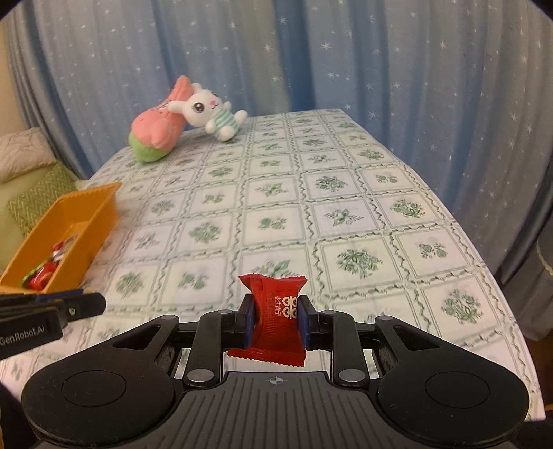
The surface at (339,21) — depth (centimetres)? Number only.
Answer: 56.4
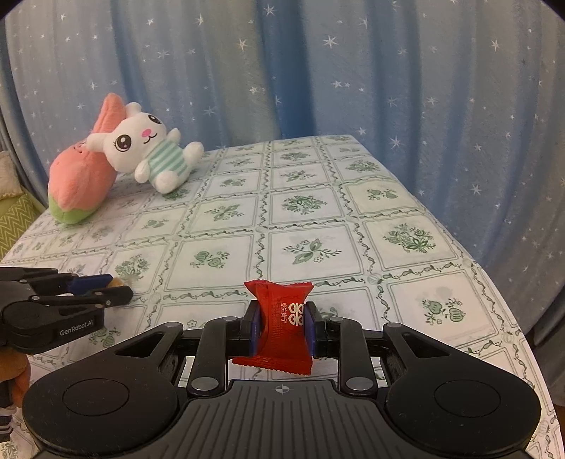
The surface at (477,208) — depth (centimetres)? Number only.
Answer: 56.4
